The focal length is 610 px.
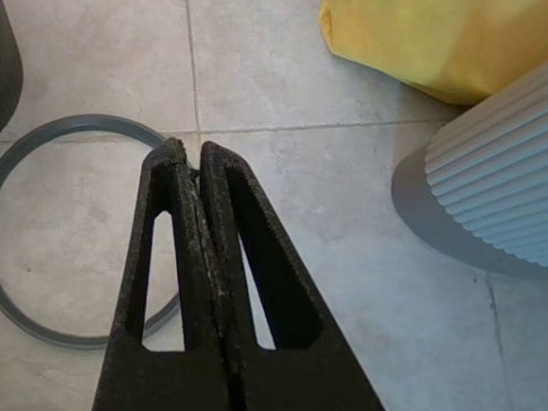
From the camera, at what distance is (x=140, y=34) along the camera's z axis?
669 mm

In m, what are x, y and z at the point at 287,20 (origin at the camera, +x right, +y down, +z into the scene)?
(0.013, -0.213, 0.706)

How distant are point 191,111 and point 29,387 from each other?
340 millimetres

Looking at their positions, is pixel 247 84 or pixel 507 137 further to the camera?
pixel 247 84

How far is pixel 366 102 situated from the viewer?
2.327ft

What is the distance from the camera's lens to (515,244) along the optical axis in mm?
599

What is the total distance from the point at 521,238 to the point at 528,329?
0.561 feet

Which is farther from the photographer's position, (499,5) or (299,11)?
(299,11)

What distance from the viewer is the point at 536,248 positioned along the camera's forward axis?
1.931 feet

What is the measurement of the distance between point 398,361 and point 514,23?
0.35 metres

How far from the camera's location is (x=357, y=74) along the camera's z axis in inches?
28.04

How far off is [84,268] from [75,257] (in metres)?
0.02

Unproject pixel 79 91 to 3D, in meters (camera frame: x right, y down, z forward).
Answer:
(-0.216, -0.127, 0.645)

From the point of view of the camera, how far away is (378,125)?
0.71 metres

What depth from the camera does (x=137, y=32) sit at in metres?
0.67

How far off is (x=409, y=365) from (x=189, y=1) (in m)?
0.46

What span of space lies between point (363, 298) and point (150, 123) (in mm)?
296

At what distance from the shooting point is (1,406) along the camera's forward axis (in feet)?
1.89

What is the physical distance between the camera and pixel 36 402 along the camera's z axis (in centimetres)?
58.6

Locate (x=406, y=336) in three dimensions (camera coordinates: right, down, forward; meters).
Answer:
(0.134, 0.137, 0.680)
